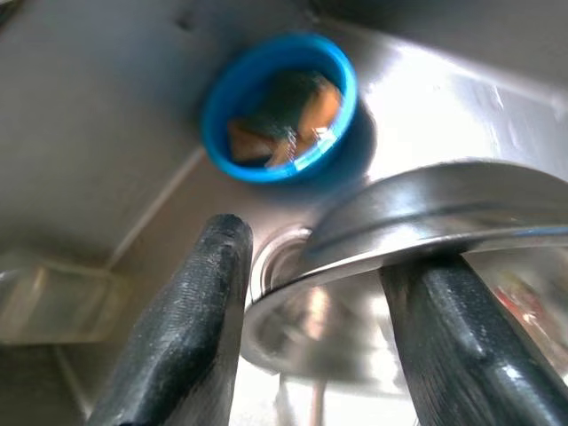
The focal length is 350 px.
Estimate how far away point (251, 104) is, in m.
0.388
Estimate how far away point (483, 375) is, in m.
0.055
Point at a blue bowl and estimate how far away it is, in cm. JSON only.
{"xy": [240, 90], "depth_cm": 38.1}
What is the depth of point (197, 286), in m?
0.064
